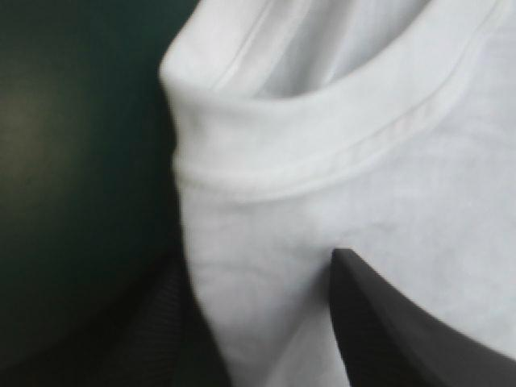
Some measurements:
The separation between the fingertips and the T-shirt near column 334, row 164 measures 4 cm.
